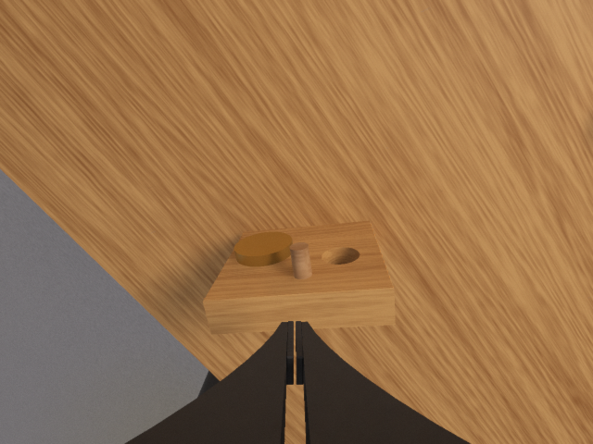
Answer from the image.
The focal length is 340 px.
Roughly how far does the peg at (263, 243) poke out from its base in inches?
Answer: 0.3 in.
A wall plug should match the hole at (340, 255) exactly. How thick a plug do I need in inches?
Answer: 1.0 in.
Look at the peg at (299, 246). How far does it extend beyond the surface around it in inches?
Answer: 0.7 in.
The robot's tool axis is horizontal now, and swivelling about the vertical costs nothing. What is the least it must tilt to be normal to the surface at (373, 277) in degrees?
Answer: 0 deg.
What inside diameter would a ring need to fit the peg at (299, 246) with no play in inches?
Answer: 0.4 in.
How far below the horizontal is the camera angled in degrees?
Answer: 69 deg.
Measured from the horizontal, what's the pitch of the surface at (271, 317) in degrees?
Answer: 0 deg.
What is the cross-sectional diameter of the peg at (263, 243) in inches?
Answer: 1.6 in.
